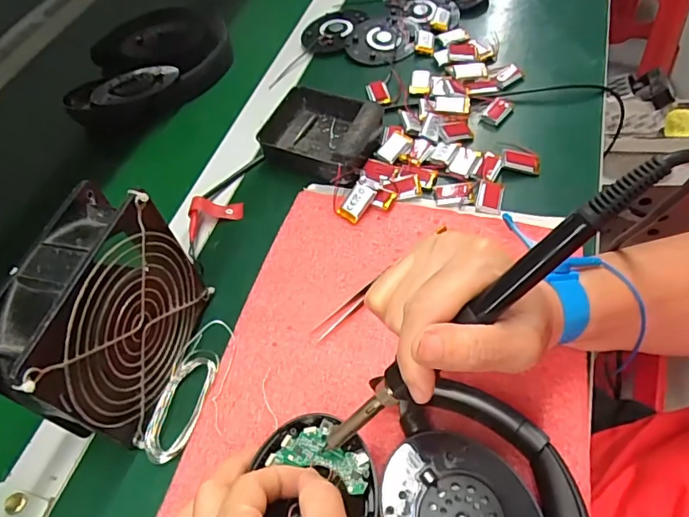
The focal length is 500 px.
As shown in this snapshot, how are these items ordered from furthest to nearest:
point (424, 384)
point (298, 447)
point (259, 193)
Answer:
point (259, 193) > point (298, 447) > point (424, 384)

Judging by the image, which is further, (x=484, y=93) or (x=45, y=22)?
(x=45, y=22)

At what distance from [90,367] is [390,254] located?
21.3 centimetres

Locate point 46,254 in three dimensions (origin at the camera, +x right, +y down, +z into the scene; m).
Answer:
(-0.155, -0.002, 0.263)

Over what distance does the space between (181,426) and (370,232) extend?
7.57 inches

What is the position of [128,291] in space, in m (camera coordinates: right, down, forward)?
(-0.124, 0.019, 0.290)

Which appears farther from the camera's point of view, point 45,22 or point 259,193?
point 45,22

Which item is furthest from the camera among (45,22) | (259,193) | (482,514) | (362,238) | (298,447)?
(45,22)

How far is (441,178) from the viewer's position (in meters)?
0.42

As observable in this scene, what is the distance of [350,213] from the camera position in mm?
397

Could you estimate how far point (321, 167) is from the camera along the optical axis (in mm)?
427

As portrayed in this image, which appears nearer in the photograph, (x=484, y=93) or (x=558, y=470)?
(x=558, y=470)

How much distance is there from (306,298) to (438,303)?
15.8 cm

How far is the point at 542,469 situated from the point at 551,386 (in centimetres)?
6.3

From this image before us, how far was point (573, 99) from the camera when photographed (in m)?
0.48

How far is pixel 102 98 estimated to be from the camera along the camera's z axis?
0.51 m

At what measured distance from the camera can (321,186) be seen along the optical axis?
43.7 cm

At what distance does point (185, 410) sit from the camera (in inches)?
12.93

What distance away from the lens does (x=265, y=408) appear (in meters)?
0.32

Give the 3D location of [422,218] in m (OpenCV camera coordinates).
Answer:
(0.062, -0.032, 0.396)

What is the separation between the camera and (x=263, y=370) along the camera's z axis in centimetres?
33.5

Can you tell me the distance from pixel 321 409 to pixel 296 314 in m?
0.07

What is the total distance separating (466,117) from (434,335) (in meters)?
0.31
